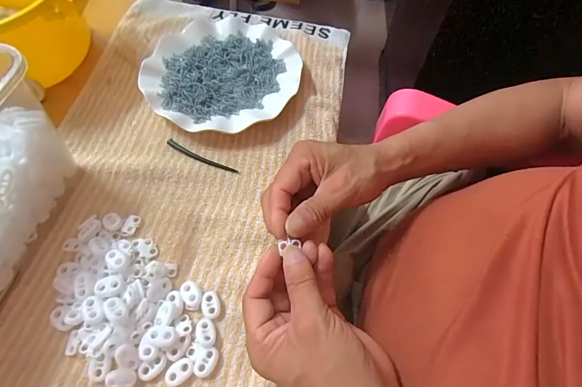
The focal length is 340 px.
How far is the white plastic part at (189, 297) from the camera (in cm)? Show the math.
Edge pixels: (191, 281), (191, 311)
Physical span across the line of sight ≈ 2.6 cm
Apparent span = 311 - 281 = 30 px
Distance = focal length × physical span / apparent span = 340 × 2.6 / 30 = 29.5 cm
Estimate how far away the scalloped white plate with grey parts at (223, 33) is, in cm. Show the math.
Edge pixels: (138, 74), (301, 74)
Physical span across the line of sight ≈ 20.2 cm
Apparent span = 301 - 138 = 163 px
Distance = focal length × physical span / apparent span = 340 × 20.2 / 163 = 42.1 cm
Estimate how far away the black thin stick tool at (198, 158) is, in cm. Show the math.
Edge pixels: (166, 141), (236, 174)
Physical span across the line of sight ≈ 8.4 cm
Apparent span = √((236 - 166)² + (174 - 141)²) = 77 px
Distance = focal length × physical span / apparent span = 340 × 8.4 / 77 = 37.1 cm
